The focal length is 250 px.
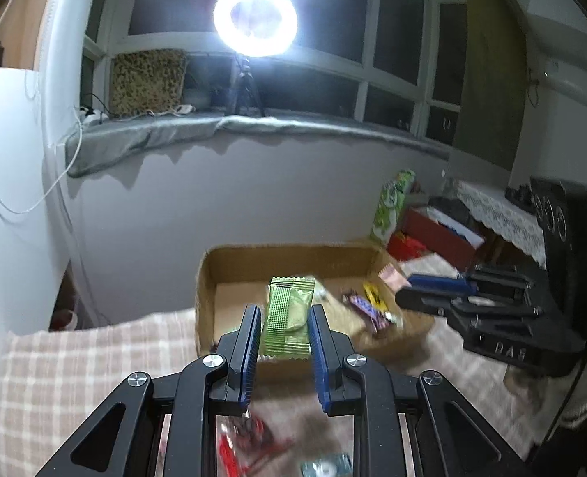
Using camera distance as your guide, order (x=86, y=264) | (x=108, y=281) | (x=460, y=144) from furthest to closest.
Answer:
1. (x=460, y=144)
2. (x=108, y=281)
3. (x=86, y=264)

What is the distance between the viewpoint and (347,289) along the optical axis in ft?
1.215

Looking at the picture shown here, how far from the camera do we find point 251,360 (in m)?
0.085

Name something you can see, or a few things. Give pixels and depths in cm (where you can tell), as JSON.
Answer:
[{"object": "teal candy", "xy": [323, 469]}, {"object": "purple bar", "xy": [364, 307], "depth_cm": 31.0}, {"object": "green snack packet", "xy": [289, 314], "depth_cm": 12.0}, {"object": "cardboard box", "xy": [223, 262], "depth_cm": 33.1}]

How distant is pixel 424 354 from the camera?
27.9cm

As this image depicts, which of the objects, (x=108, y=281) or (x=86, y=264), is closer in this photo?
(x=86, y=264)

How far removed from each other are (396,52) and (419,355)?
2.093 metres

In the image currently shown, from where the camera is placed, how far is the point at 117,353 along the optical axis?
0.218 m

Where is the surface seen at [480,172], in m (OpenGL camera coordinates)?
(1.179, 0.426, -1.236)

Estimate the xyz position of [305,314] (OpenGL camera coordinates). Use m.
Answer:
(0.006, -0.037, -0.120)

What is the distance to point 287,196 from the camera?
2.534ft

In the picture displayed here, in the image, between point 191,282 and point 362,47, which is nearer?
point 191,282

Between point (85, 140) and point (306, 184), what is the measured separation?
0.649 m

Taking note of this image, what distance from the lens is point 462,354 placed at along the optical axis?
27.7cm

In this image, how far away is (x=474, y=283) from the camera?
16.1cm

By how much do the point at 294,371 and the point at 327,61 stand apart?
1.675m

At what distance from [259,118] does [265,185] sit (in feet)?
0.643

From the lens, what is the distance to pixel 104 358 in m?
0.205
